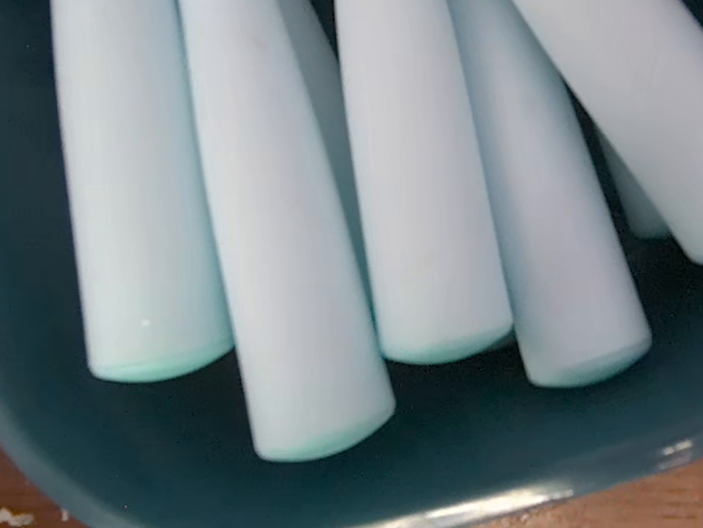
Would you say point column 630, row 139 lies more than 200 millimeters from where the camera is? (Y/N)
N.

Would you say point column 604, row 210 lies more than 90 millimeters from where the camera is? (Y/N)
Y.

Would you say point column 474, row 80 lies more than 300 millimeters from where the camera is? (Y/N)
N.

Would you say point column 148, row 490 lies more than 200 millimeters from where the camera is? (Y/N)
N.

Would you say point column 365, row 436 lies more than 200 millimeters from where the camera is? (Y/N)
N.

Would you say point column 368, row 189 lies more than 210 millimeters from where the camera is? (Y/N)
N.

